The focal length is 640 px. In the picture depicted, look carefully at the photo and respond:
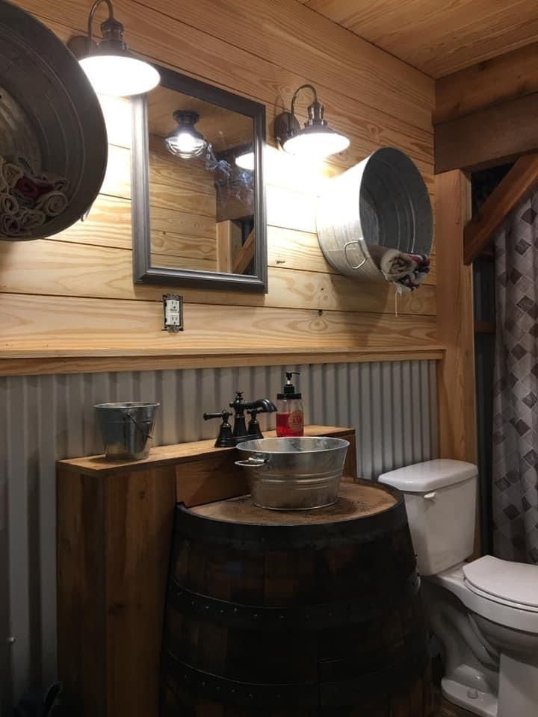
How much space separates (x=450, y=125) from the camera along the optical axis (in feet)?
8.92

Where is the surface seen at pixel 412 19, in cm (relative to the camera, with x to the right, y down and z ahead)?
(52, -123, 230)

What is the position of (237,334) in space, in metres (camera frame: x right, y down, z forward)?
(-0.10, -0.08, 1.97)

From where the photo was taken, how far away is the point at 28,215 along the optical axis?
1.39 m

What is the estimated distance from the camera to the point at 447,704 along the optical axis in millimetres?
2141

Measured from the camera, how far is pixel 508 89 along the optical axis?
251 centimetres

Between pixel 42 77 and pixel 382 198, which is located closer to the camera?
pixel 42 77

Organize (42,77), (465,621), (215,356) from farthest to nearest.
(465,621) > (215,356) > (42,77)

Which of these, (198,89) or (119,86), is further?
(198,89)

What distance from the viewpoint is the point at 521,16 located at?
227 cm

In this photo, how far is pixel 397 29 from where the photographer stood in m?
2.38

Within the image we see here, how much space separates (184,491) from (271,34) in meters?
1.53

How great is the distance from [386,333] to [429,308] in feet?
1.13

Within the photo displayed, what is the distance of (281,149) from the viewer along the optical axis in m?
2.13

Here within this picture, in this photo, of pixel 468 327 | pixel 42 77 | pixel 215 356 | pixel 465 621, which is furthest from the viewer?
pixel 468 327

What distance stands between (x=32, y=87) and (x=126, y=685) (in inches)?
52.6

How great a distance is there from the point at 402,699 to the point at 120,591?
2.05 feet

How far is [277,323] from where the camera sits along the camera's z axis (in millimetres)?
2098

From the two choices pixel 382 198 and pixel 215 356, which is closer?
pixel 215 356

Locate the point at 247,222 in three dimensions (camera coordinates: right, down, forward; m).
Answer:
(-0.07, -0.42, 1.98)

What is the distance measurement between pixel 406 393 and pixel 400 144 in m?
1.02

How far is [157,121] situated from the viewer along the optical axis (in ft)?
5.77

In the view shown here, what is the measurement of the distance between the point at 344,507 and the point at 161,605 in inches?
18.4
